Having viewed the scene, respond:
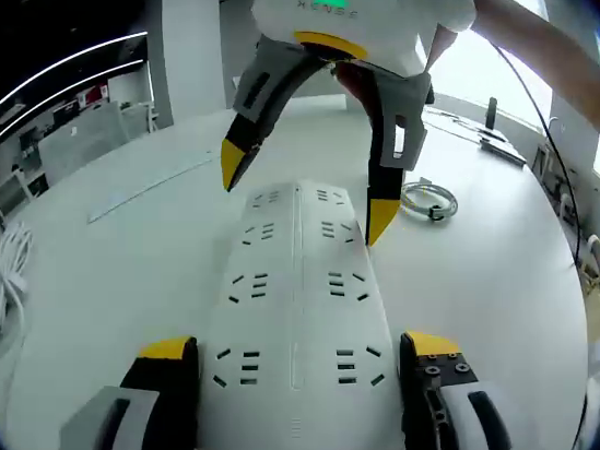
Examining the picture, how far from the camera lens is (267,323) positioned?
0.315ft

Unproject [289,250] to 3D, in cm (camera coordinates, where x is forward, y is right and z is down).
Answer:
(13.2, -0.6, 1.5)

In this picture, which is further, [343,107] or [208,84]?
[208,84]

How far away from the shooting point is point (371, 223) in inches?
6.27

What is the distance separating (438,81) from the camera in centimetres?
144.7

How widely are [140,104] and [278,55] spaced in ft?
6.864

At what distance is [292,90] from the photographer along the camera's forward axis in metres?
0.130

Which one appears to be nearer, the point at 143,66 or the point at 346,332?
the point at 346,332

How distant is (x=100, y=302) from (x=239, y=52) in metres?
3.622

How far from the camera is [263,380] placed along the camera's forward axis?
0.074 metres

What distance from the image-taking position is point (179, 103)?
78.71 inches

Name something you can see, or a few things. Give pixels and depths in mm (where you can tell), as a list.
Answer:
- white bench (97, 286): 142 mm
- coiled white cable (1, 281)
- white pillar (193, 40)
- power strip (300, 319): 96 mm

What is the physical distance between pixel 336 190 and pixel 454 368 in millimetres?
159

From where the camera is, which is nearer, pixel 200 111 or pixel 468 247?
pixel 468 247

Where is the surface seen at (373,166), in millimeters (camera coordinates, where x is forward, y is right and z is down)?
(138, 46, -37)

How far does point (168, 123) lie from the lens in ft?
7.060

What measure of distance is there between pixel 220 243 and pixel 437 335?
7.13 inches

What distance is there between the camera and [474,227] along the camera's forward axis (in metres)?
0.199
